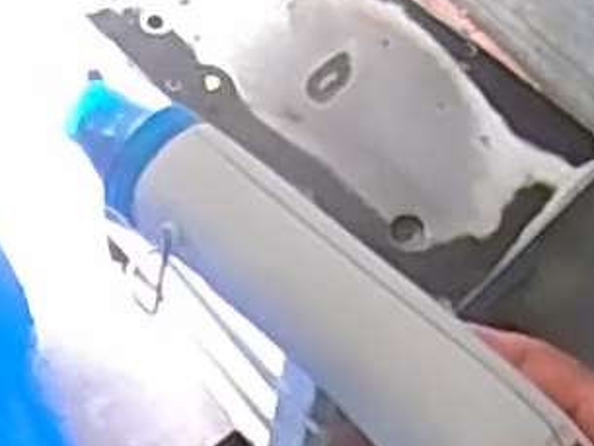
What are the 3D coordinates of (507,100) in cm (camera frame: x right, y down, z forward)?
(9.6, -5.6, 59.4)

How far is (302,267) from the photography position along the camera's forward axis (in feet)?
1.327

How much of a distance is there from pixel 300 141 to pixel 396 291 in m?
0.192

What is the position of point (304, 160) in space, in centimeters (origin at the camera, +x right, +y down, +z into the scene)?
(0.4, -2.7, 57.2)

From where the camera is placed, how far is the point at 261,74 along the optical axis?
59.8cm

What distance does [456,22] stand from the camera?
0.619 m

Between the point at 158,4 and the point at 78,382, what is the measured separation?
270 mm

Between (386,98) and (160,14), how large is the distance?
0.370 feet

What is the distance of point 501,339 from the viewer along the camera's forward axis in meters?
0.414

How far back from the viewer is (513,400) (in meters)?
0.383

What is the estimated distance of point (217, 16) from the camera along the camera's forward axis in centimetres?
61.2

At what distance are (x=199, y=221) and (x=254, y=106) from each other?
0.609 ft

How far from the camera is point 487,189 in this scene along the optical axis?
1.886ft

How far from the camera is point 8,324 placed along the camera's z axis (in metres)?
0.431

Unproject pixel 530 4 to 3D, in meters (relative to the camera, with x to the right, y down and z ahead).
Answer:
(0.108, -0.101, 0.603)

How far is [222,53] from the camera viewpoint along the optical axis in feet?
1.969
